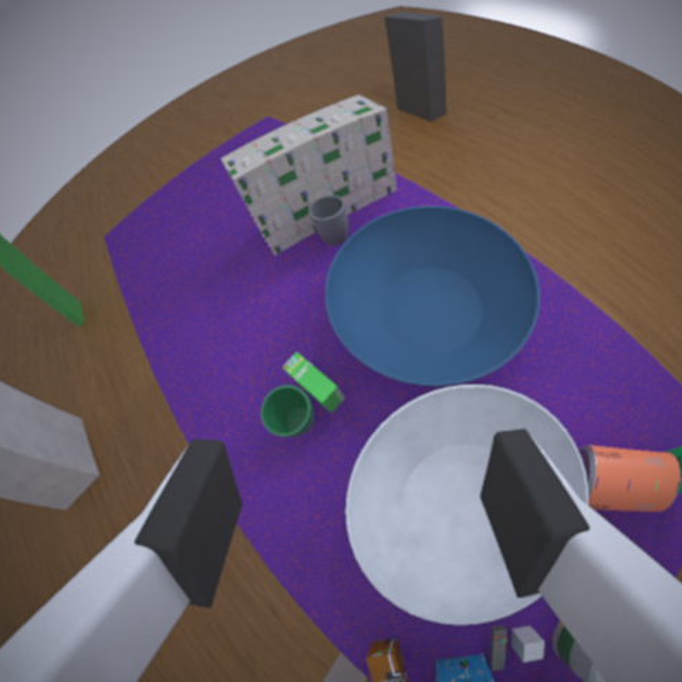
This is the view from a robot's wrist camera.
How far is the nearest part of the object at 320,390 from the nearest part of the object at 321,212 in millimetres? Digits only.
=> 189
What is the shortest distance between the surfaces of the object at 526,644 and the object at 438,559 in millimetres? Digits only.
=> 55
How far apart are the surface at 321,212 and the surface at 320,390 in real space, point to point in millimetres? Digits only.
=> 279
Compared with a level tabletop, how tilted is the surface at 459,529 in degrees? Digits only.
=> 0
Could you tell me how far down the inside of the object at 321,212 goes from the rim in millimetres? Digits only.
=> 58
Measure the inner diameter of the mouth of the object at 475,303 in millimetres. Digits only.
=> 244
